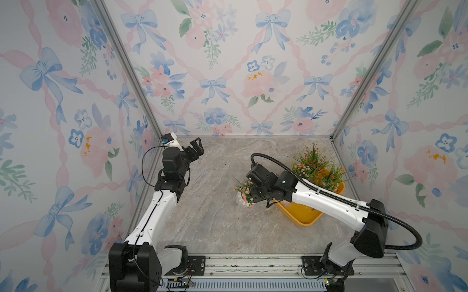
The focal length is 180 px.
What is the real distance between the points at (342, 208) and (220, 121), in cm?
88.2
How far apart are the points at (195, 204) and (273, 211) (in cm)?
39.6
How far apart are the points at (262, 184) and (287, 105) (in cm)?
67.4
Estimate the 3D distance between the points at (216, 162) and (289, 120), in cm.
54.0
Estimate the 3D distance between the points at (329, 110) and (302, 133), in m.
0.223
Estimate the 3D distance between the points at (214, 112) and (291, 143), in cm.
53.5
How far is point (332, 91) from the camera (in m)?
1.011
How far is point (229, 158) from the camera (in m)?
1.119
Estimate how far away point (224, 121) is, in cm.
117.3
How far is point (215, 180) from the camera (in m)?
1.018
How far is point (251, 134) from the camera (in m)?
1.252
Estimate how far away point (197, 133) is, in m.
1.241
